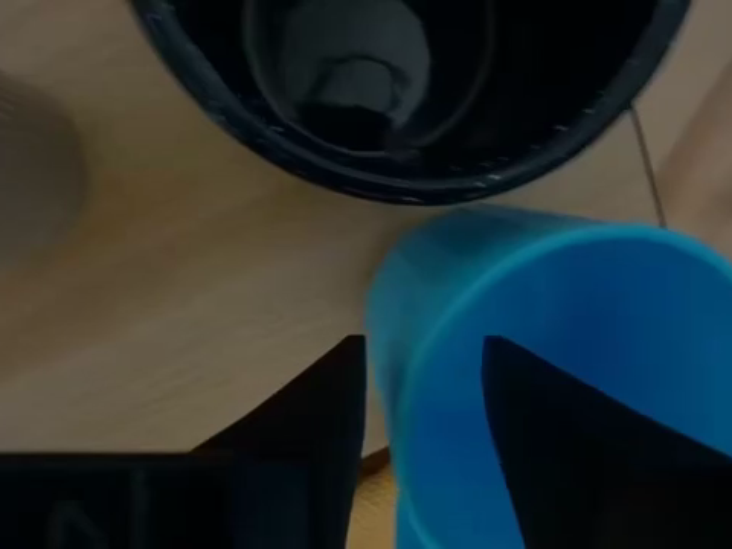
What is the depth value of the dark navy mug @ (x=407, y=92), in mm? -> 168 millimeters
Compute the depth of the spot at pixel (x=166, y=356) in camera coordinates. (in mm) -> 176 millimeters
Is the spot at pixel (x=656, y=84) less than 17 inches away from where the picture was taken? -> yes
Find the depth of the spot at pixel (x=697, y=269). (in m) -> 0.097 meters
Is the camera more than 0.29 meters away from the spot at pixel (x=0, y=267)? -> no
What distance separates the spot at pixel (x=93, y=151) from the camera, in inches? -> 6.4 inches
